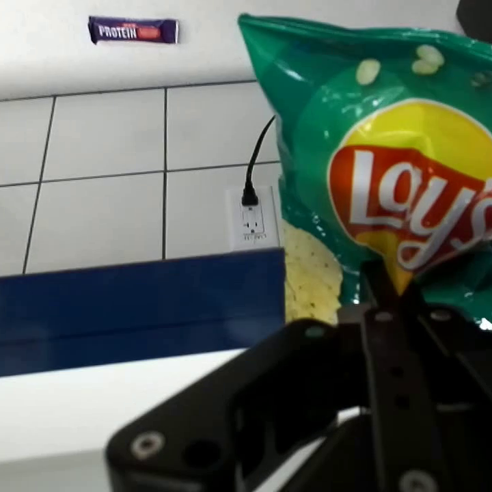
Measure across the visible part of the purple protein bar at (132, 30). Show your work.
Real span ~ 14.4 cm
Endpoints: (89, 30), (178, 30)
Span in the image = 178 - 89 = 89 px
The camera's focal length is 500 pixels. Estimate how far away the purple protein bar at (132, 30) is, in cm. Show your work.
Distance = focal length * real span / span in the image = 500 * 14.4 / 89 = 80.9 cm
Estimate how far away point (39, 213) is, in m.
0.807
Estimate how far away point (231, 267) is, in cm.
34.9
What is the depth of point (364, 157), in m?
0.139
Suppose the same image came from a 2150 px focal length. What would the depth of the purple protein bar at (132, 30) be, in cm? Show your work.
Distance = focal length * real span / span in the image = 2150 * 14.4 / 89 = 347.9 cm
